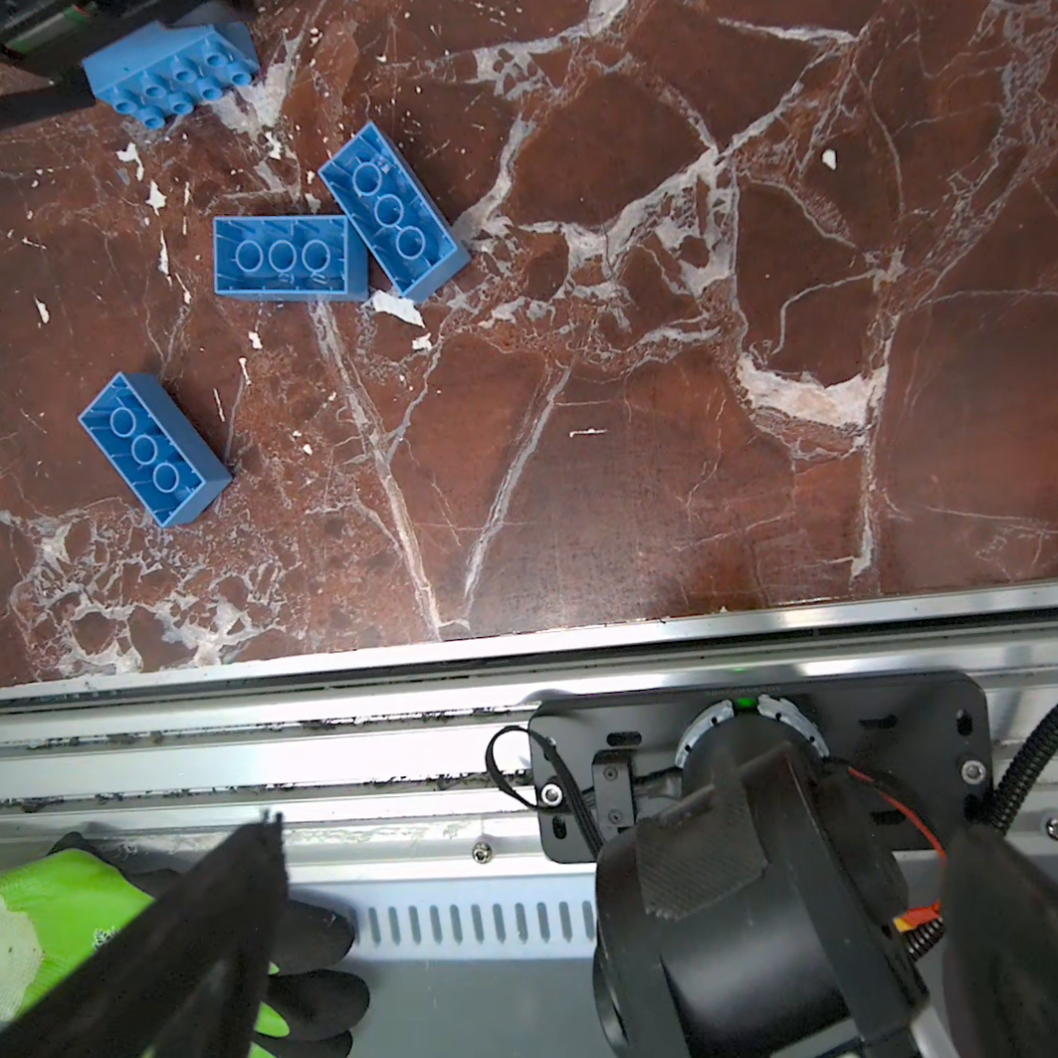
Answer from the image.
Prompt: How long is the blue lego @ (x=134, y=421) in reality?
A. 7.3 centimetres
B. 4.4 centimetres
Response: A

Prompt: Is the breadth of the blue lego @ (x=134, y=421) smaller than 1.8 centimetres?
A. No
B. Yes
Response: A

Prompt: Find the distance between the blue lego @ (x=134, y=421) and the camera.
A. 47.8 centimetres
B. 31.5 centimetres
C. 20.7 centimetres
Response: B

